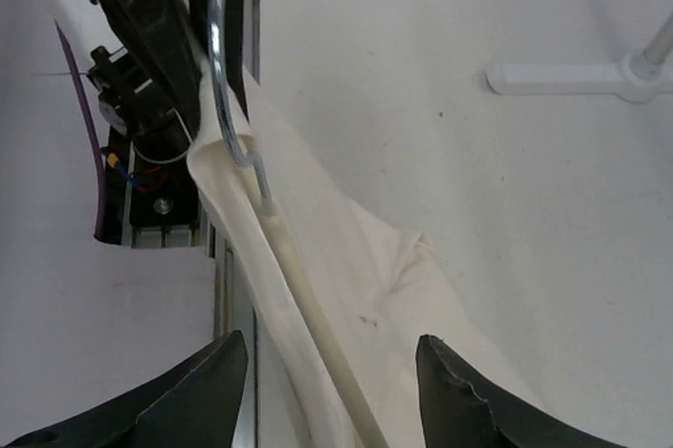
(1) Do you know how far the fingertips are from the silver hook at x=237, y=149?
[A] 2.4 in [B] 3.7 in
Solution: [B] 3.7 in
